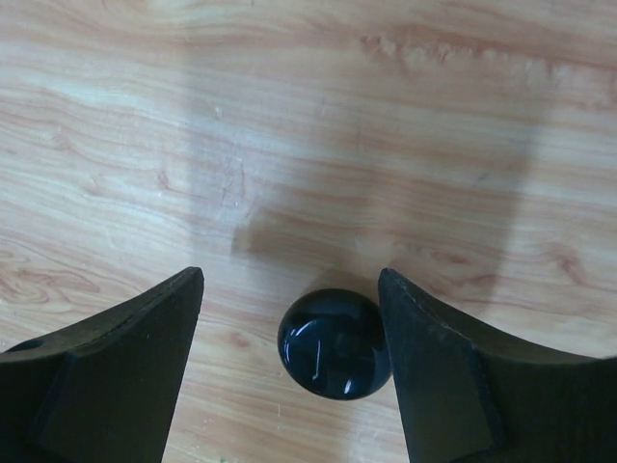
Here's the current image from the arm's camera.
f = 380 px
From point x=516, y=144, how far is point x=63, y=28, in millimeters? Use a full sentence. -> Point x=63, y=28 lies at a distance from point x=516, y=144 of about 178 mm.
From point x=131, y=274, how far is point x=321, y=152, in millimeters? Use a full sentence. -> Point x=321, y=152 lies at a distance from point x=131, y=274 of about 115 mm.
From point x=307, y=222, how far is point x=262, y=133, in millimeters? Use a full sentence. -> Point x=262, y=133 lies at a distance from point x=307, y=222 of about 39 mm.
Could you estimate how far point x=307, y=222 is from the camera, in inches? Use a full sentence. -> From the viewpoint of this photo, point x=307, y=222 is 6.0 in away.
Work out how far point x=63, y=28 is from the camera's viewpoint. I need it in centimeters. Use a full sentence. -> Point x=63, y=28 is at a depth of 15.0 cm.
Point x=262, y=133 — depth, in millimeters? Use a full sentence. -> In this image, the depth of point x=262, y=133 is roughly 144 mm.
